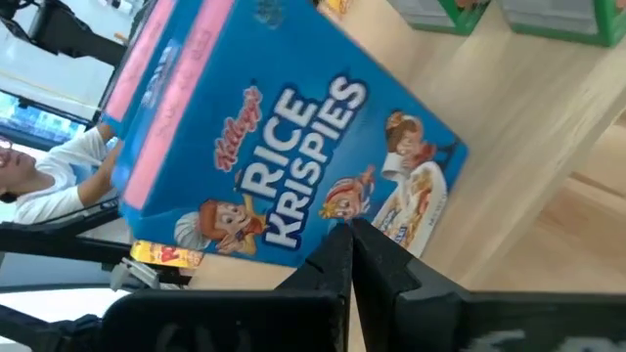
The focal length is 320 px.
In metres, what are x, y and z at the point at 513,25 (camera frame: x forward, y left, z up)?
(0.149, -0.093, 0.071)

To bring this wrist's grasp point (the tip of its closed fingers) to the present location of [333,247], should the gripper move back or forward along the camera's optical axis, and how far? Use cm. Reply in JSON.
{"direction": "back", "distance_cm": 3.0}

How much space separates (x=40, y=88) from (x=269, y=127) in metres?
3.19

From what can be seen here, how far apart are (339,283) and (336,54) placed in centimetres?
5.9

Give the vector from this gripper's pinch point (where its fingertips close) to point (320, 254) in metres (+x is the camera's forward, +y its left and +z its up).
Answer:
(-0.034, 0.010, 0.000)

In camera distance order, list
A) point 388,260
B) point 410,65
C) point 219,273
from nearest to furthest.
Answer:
point 388,260 < point 410,65 < point 219,273

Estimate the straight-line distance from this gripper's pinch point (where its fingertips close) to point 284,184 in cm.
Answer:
3.0

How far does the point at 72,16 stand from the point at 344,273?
72.2cm

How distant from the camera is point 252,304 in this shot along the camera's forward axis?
0.03 m

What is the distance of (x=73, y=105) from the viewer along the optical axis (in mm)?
2534

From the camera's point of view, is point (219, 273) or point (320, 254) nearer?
point (320, 254)

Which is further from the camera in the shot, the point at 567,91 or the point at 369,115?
the point at 567,91

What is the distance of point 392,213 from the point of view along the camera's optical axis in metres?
0.13

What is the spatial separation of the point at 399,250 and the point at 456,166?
77 millimetres

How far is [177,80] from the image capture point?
75mm

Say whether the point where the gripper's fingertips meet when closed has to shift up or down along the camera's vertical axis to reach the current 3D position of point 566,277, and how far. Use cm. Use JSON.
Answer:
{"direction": "down", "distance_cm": 5.3}

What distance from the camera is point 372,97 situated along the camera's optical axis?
0.10 metres

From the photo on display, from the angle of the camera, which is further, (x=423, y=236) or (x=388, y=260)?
(x=423, y=236)

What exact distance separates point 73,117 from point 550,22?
3282mm

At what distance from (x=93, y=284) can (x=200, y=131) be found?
5.061 feet

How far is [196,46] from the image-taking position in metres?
0.07

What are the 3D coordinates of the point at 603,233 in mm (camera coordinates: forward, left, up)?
(217, -198, -39)

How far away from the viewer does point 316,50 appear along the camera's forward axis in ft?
0.27

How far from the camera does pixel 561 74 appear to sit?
132mm

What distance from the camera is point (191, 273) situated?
645 millimetres

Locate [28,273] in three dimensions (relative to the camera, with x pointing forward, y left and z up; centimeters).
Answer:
(119.6, 110.2, -36.9)

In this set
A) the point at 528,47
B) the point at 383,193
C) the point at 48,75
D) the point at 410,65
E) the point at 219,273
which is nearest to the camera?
the point at 383,193
